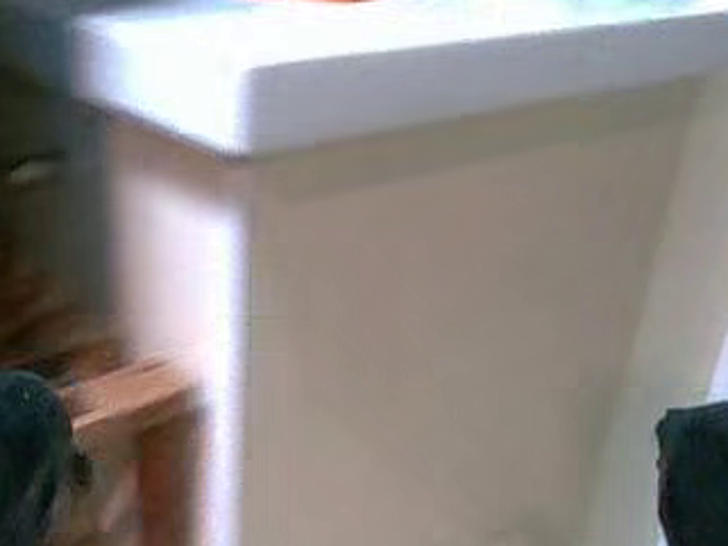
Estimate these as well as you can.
Q1. the surface at [688, 433] vs the surface at [352, 109], which is further away
A1. surface at [352, 109]

Q2. depth of the surface at [223, 121]
Use m. Digits only.
A2. 0.356

Q3. Checking: how far is the surface at [293, 173] from my camera right now? Use m. Digits only.
A3. 0.409

Q4. How far is it from the surface at [309, 7] over to the surface at [688, 433]? Use m. Digits only.
A4. 0.437

Q5. Report the point-to-point distance between the surface at [298, 171] and the surface at [409, 107]. Use m. Digits only.
A5. 0.056

Q6. Taking the surface at [298, 171] as the reference, how far behind it is the surface at [309, 7] in depth? Use m. Digits only.
A6. 0.090

Q7. In this picture, how far from the camera is the surface at [409, 107]? Use m. Digits only.
A7. 0.413

Q8. Let me check the distance from the surface at [352, 109] to the surface at [223, 121]. Use m. Digits only.
A8. 0.062

